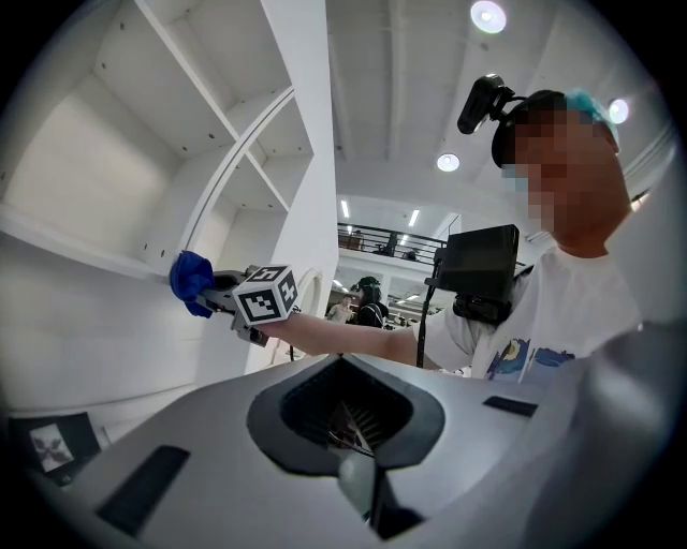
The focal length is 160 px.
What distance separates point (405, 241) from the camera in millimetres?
4879

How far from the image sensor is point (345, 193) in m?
5.23

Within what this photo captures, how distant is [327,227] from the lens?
1.79 metres

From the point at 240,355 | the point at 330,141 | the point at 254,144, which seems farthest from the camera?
the point at 330,141

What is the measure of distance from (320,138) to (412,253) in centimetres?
426.4

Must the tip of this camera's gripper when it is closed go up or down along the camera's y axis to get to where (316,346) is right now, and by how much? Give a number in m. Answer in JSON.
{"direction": "down", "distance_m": 0.083}

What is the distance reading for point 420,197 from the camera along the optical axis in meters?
4.69

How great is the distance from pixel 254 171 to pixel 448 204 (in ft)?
19.53

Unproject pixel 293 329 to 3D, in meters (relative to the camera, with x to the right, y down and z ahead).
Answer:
(-0.087, 0.100, 0.282)

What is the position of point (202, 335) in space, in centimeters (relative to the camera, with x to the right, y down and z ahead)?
(-53.8, 23.2, 49.4)

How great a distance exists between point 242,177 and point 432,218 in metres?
5.95

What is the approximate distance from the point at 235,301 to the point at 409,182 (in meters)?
5.68

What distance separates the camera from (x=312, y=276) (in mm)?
1456

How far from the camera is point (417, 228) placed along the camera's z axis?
5340 millimetres

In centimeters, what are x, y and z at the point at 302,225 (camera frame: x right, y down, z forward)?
(-29.7, -38.0, 118.5)

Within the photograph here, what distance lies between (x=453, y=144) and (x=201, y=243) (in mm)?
5530

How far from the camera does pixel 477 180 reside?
12.022 feet

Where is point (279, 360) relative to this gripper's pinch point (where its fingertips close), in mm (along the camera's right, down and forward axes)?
(-466, 583, 973)

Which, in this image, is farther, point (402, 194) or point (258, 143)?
point (402, 194)

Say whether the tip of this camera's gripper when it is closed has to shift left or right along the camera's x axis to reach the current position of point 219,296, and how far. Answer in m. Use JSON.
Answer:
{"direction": "left", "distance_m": 0.206}

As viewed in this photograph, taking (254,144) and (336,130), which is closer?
(254,144)

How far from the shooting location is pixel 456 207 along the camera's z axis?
14.644 feet

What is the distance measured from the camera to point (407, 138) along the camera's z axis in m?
3.44

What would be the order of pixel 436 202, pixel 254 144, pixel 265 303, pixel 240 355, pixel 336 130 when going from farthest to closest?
pixel 436 202
pixel 336 130
pixel 254 144
pixel 240 355
pixel 265 303

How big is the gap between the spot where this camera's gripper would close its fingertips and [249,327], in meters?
0.21

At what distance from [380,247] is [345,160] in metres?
3.01

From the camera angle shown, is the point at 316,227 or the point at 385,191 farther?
the point at 385,191
